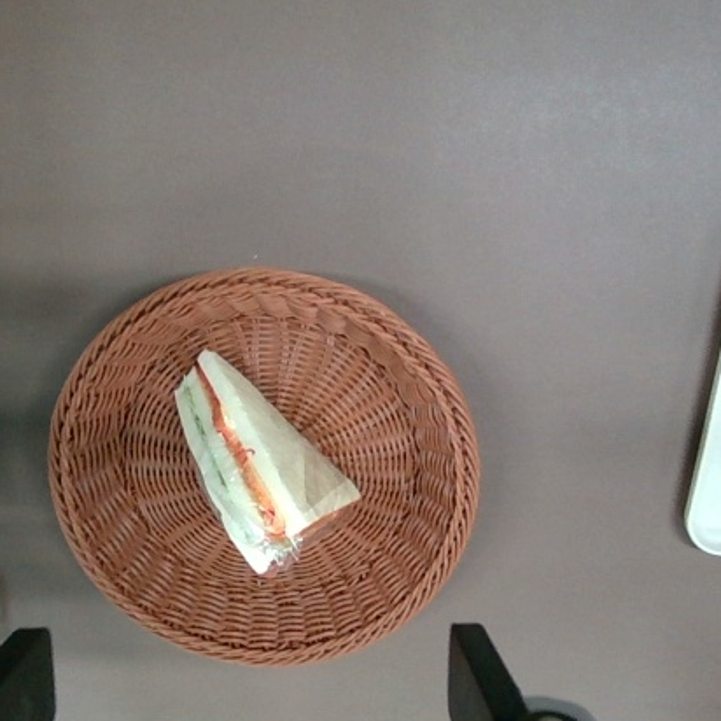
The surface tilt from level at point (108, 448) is 57 deg.
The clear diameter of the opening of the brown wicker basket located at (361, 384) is 27.4 centimetres.
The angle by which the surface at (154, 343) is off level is 59 deg.
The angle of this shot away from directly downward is 14 deg.
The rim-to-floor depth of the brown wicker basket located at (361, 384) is 4.6 centimetres.
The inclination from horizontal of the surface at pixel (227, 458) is 46 deg.
